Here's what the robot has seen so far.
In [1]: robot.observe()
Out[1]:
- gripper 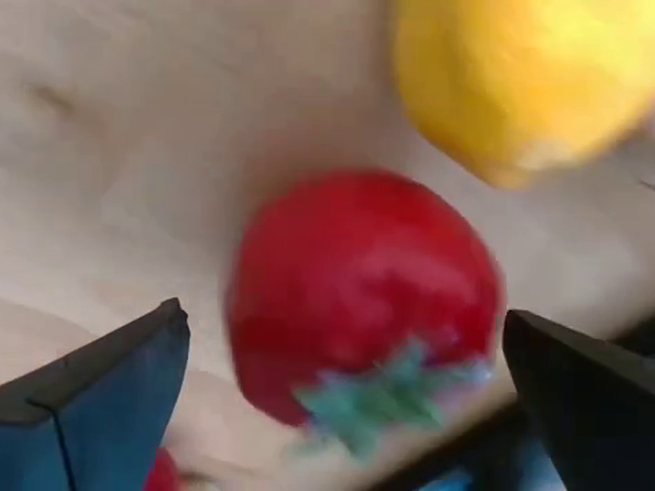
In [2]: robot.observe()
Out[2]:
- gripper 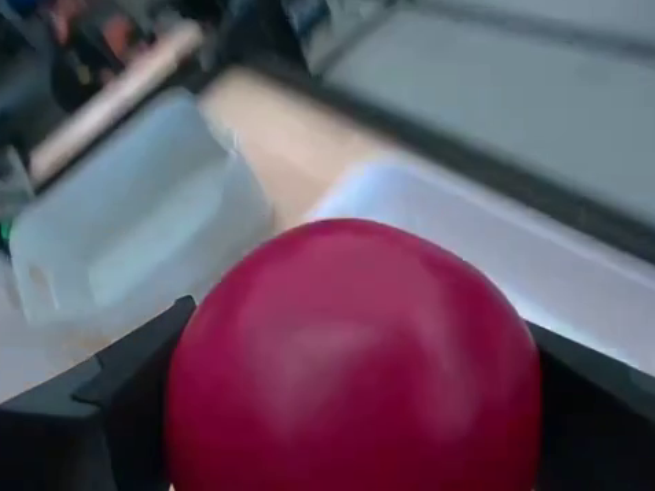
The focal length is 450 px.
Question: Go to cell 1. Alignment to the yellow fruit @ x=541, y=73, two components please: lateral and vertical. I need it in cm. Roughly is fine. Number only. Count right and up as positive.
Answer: +3, +6

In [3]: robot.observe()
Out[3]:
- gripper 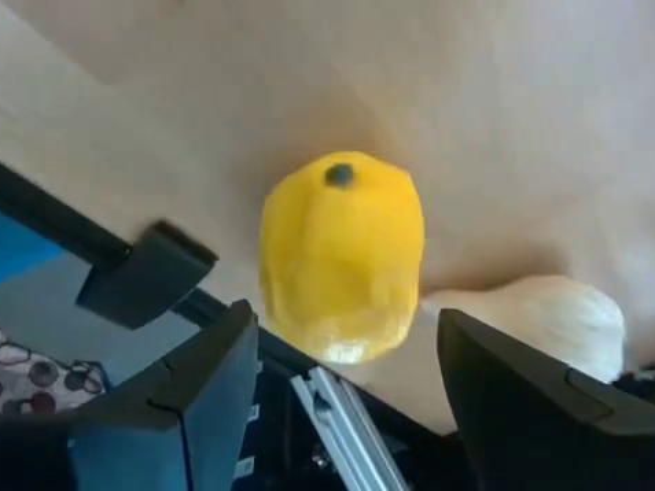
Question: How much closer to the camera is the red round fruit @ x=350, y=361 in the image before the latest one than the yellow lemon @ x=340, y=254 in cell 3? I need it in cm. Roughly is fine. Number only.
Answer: 4

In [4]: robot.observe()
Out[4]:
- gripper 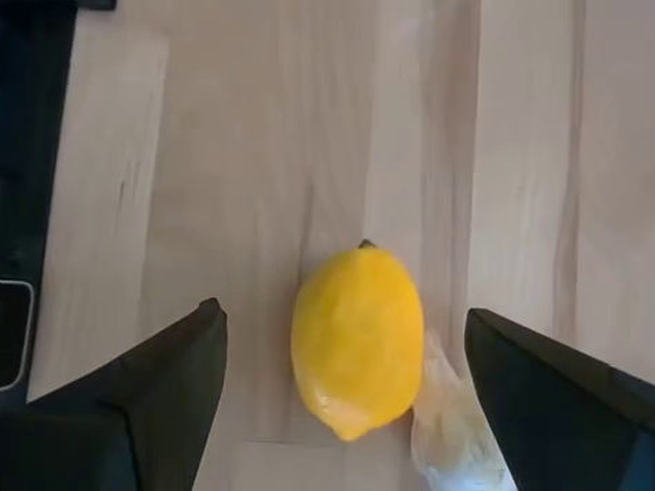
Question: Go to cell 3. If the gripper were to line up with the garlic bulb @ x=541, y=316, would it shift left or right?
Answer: right

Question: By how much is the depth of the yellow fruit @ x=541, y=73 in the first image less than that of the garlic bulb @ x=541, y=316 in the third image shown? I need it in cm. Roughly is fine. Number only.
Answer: 8

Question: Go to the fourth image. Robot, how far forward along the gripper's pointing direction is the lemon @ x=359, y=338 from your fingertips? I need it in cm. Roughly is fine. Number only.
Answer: 3

